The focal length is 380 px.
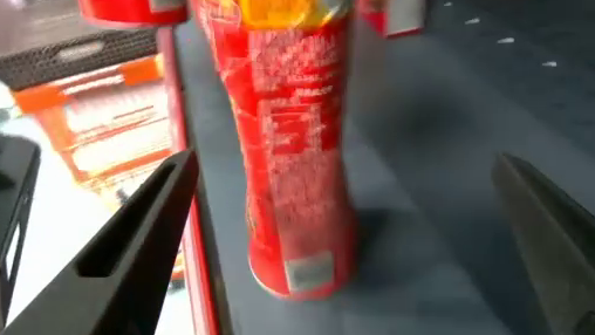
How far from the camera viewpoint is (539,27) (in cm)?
29.6

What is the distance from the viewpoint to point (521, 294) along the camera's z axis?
0.706 ft

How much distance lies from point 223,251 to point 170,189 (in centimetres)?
16.6

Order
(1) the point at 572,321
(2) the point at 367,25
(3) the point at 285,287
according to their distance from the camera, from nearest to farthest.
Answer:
(1) the point at 572,321, (3) the point at 285,287, (2) the point at 367,25

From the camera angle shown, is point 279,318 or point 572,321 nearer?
point 572,321

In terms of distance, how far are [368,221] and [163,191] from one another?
0.190 metres

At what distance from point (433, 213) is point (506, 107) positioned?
0.516 feet

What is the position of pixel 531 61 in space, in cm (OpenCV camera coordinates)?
(19.9, -9.0, 31.2)

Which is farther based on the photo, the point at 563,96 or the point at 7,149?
the point at 7,149

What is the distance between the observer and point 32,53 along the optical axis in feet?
2.300

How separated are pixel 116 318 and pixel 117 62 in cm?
78.0

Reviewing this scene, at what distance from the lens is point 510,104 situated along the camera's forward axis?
0.345m

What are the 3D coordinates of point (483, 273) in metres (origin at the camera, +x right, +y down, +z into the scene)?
(0.115, 0.066, 0.228)

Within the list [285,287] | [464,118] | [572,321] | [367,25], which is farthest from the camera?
[367,25]

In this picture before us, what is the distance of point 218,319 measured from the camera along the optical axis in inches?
8.86

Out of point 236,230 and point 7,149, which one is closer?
point 236,230

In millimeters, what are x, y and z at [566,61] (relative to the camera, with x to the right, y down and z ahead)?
(207, -82, 279)

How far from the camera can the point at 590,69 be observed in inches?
10.26

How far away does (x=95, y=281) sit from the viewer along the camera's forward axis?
75mm

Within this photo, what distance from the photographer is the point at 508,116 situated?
340 millimetres

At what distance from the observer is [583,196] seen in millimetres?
267

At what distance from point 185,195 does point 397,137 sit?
0.828ft

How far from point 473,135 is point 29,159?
0.535 metres
